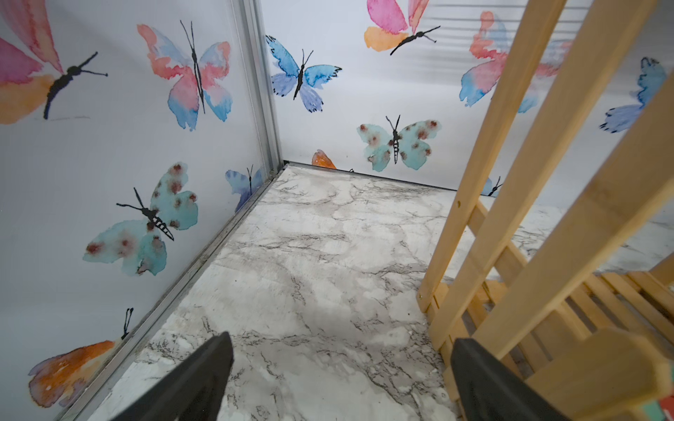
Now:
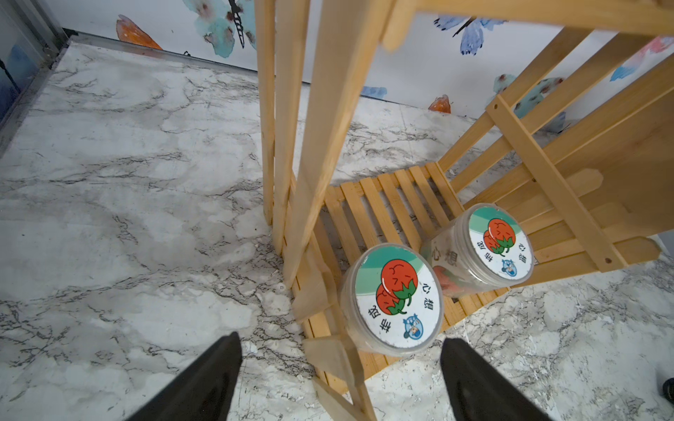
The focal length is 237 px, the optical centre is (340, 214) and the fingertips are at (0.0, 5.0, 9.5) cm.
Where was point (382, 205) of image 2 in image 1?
[576, 317]
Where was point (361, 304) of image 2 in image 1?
out of view
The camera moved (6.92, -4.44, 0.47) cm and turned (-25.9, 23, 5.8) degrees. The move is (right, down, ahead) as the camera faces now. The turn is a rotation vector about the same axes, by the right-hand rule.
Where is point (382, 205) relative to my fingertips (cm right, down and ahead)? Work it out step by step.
In image 1: (576, 317)
Lens distortion: small
With the camera's turn undone = (576, 317) rotated by (25.9, -23, -5.8) degrees = (430, 180)
Parallax in x = 430 - 382 = 48 px
Pixels from centre = 430 - 340 = 90 px
Depth = (focal length * move right - pixels from centre * move ahead) / parallax = (237 * 6.92 - 90 * 0.47) / 48 = (1640.04 - 42.3) / 48 = 1597.74 / 48 = 33.3 cm
Right of the camera = (x - centre x) * depth / focal length = (382 - 340) * 33.3 / 237 = 5.9 cm
Down from the camera = (y - centre y) * depth / focal length = (205 - 214) * 33.3 / 237 = -1.3 cm
From the fingertips = (right, down, depth) - fingertips = (5.9, -1.3, 33.3) - (0.0, 5.0, 9.5) = (5.9, -6.3, 23.8) cm
Between the fingers? no
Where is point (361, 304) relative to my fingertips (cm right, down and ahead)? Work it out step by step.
In image 1: out of view, so can't triangulate
Depth ~ 16.6 cm
Right of the camera ~ 1.5 cm
Down from the camera ~ 5.9 cm
From the fingertips = (right, down, depth) - fingertips = (1.5, 5.9, 16.6) - (0.0, 5.0, 9.5) = (1.5, 0.9, 7.1) cm
Between the fingers? no
